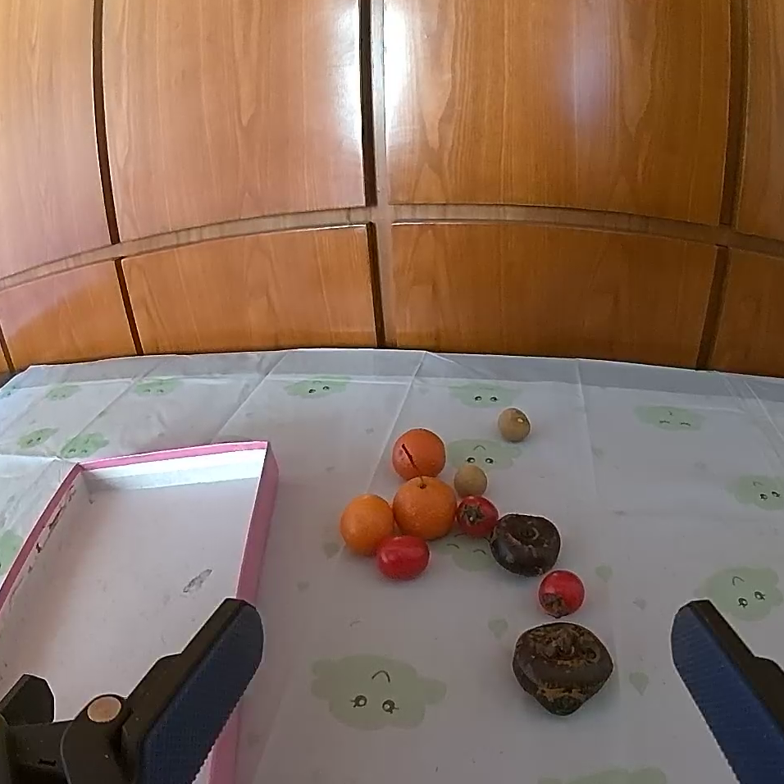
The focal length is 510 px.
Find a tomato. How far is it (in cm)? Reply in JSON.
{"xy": [401, 556], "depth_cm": 28.2}
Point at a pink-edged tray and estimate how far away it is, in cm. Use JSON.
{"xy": [132, 553], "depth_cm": 28.8}
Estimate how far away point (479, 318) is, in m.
0.550
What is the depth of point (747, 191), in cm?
42.5
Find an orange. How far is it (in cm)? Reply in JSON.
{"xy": [424, 501], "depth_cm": 30.8}
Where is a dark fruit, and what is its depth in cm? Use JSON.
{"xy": [524, 541], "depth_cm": 28.8}
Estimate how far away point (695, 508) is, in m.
0.343
